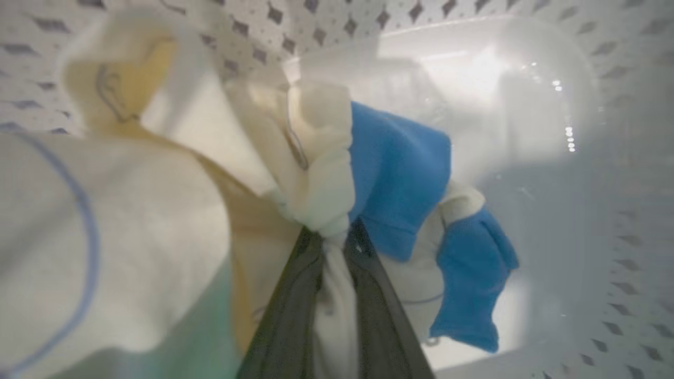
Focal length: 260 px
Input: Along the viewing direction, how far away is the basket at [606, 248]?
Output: 14.7 cm.
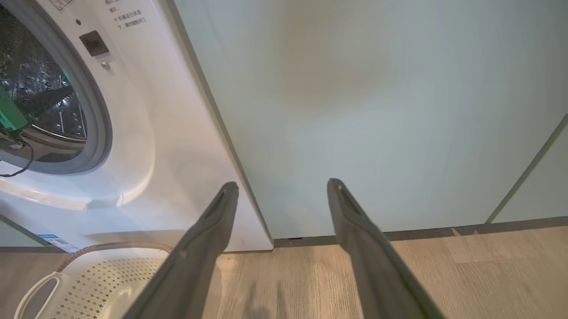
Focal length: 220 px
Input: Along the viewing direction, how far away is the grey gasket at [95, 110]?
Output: 27.3 cm.
